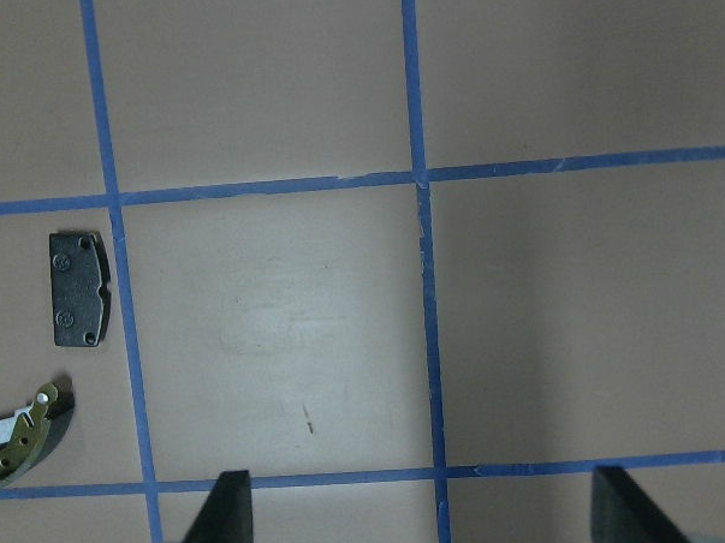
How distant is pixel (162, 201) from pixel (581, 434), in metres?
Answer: Pixel (581, 434) and pixel (162, 201) sit about 0.377m from each other.
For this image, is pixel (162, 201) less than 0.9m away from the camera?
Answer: Yep.
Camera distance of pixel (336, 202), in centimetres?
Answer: Pixel (336, 202) has a depth from the camera of 42.8cm.
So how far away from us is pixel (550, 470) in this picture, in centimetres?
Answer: In camera coordinates, pixel (550, 470) has a depth of 44.3cm.
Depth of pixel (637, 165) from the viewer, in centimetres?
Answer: In this image, the depth of pixel (637, 165) is roughly 41.1cm.
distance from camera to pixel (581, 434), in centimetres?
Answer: The camera sees pixel (581, 434) at a depth of 43.9cm.
